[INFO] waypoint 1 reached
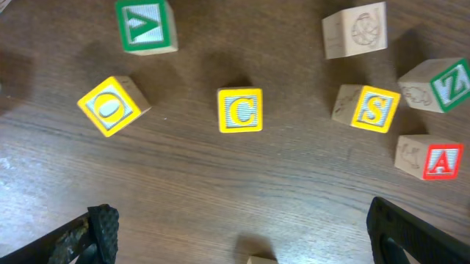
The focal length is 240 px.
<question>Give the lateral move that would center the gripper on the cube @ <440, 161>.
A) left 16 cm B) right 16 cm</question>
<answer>B) right 16 cm</answer>
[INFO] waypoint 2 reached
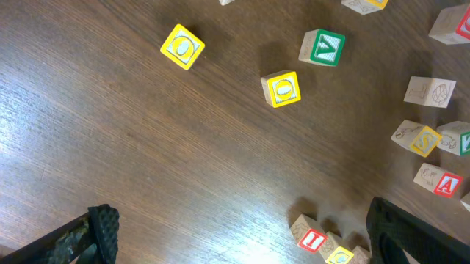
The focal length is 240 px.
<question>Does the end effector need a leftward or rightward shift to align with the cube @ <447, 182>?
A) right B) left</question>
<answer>A) right</answer>
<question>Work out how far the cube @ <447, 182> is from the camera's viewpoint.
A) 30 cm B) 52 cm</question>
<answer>A) 30 cm</answer>
